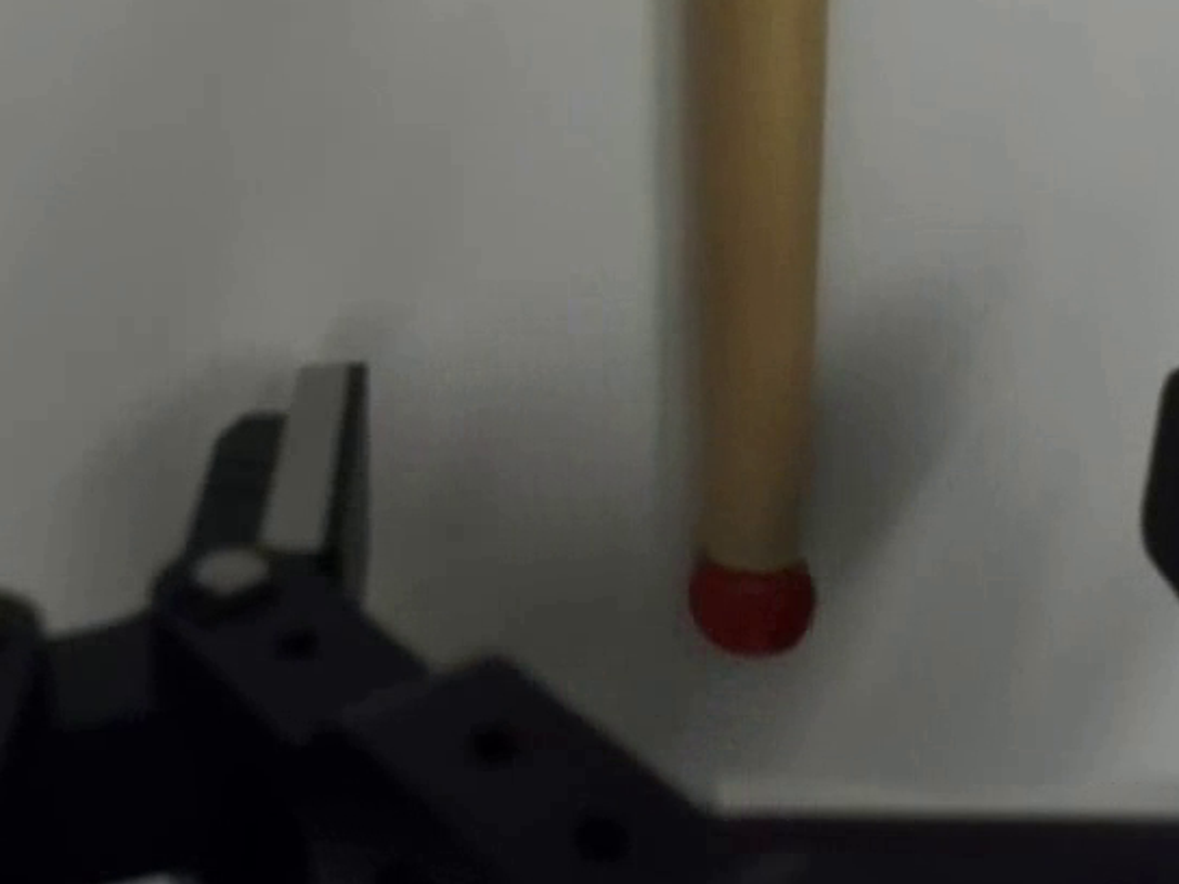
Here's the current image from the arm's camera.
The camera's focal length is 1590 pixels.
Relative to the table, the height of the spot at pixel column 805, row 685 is 0.0 in.
